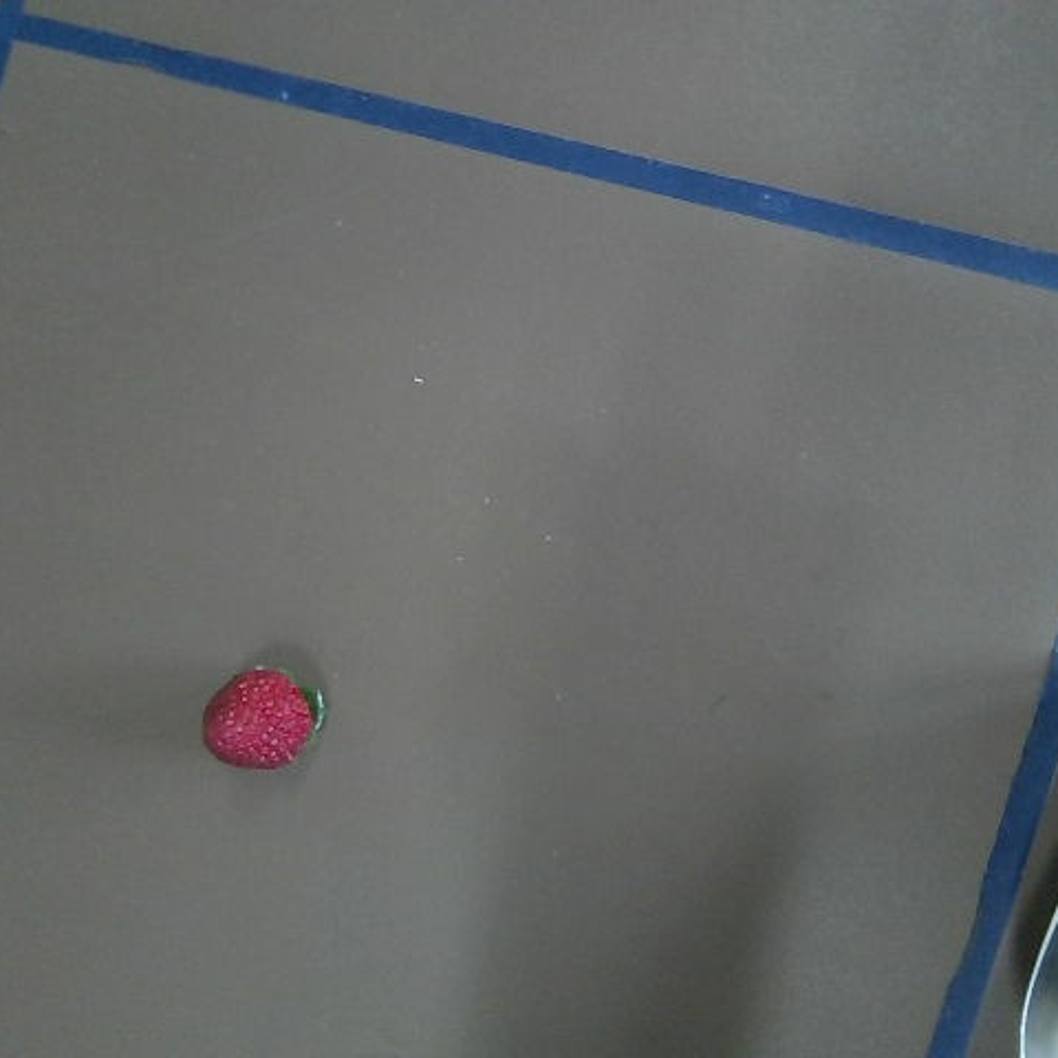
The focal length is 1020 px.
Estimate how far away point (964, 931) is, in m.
0.294
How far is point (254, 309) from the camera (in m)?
0.338
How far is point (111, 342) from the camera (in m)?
0.347
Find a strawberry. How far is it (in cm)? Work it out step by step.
Position in the image: (263, 717)
Edge pixels: (237, 765), (286, 674)
Span in the image = √((286 − 237)² + (765 − 674)²) = 103 px
Physical span ≈ 3.0 cm
Distance from the camera = focal length × physical span / span in the image = 1020 × 3.0 / 103 = 29.7 cm
